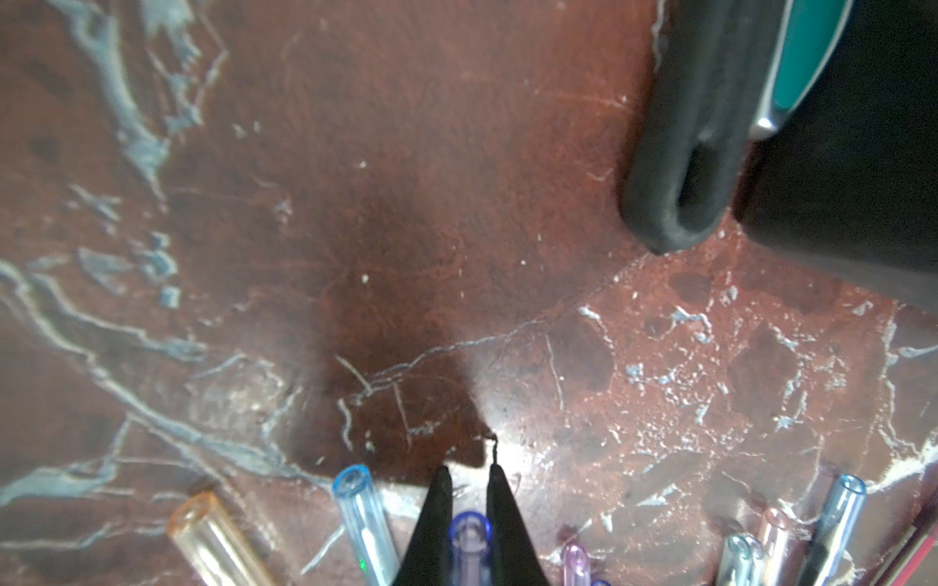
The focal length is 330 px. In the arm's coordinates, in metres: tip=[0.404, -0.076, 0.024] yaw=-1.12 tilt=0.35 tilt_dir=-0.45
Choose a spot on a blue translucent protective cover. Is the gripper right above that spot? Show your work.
Blue translucent protective cover: at (469, 540)
Going straight down, the gripper lands at: (468, 477)
Offset right in the image ≈ -0.004 m
Offset up in the image ≈ -0.005 m
Image right, in the arm's axes = (cos(yaw), sin(yaw)) = (cos(-1.12), sin(-1.12)) = (0.436, -0.900)
Image up, in the arm's axes = (-sin(yaw), cos(yaw)) = (0.900, 0.436)
Move = offset right × image right + offset up × image up = -0.004 × (0.436, -0.900) + (-0.005) × (0.900, 0.436) = (-0.006, 0.001) m
Target = tip + move = (0.404, -0.076) + (-0.006, 0.001) = (0.398, -0.075) m
Distance to move = √((-0.006)² + 0.001²) = 0.006 m
Lined up (within 0.02 m)? 0.006 < 0.02, so yes
